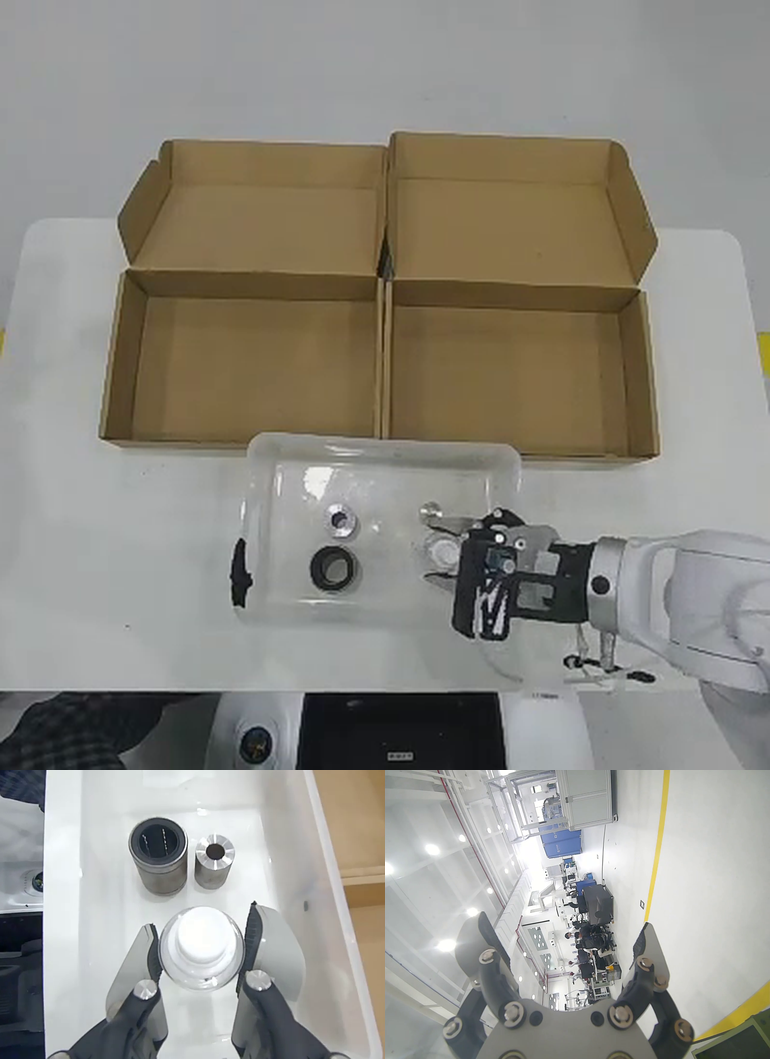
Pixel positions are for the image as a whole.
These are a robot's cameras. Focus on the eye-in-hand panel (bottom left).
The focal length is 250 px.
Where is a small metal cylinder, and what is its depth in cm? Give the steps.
Pixel: (213, 862)
Opposite edges: (195, 861), (232, 863)
Size in the image = √((232 - 195)² + (863 - 861)²) = 37 px
Actual size ≈ 3.5 cm
Depth = focal length × actual size / size in the image = 250 × 3.5 / 37 = 23.6 cm
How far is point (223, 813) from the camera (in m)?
0.306
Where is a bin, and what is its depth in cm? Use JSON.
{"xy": [319, 817], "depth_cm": 20.0}
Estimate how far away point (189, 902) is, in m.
0.277
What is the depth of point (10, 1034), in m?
0.508
